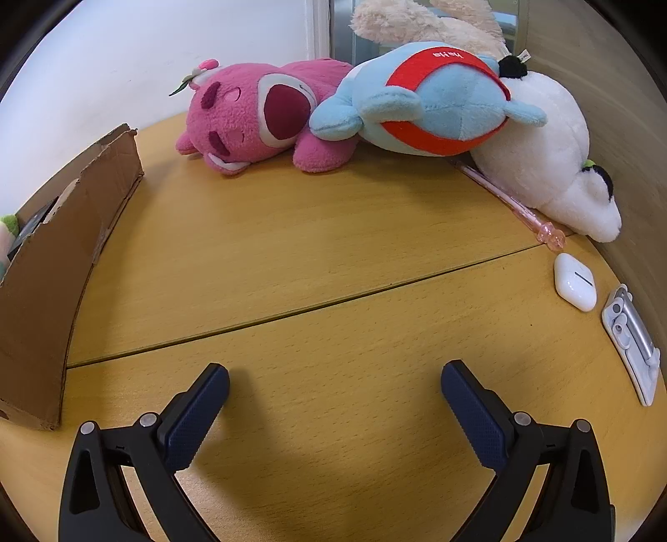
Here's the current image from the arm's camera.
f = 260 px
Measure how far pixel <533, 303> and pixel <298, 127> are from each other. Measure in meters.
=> The distance is about 0.268 meters.
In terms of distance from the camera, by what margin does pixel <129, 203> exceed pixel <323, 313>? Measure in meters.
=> 0.098 meters more distance.
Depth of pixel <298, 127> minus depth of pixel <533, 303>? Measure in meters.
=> It's 0.088 meters farther away.
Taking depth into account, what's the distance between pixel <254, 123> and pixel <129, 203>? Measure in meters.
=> Roughly 0.198 meters in a straight line.
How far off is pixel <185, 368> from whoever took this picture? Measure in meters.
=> Approximately 0.130 meters.
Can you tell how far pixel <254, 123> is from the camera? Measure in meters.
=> 0.204 meters or so.
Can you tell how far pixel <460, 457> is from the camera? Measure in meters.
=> It's about 0.096 meters away.
